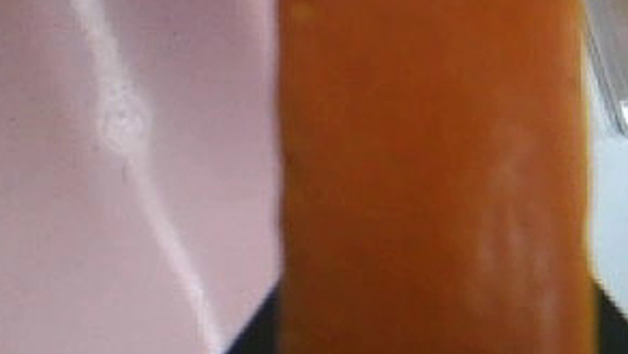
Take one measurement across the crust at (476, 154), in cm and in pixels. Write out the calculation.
Real size ≈ 2.0 cm
Endpoints: (281, 154), (588, 154)
Size in pixels = 588 − 281 = 307 px
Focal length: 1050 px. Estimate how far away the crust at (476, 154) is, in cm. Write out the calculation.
Distance from the camera = focal length × real size / size in pixels = 1050 × 2.0 / 307 = 6.8 cm
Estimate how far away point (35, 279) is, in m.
0.223
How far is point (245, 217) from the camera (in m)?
0.258
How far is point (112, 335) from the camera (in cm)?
23.4
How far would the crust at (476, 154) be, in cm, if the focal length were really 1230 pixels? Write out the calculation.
Distance from the camera = focal length × real size / size in pixels = 1230 × 2.0 / 307 = 8.0 cm
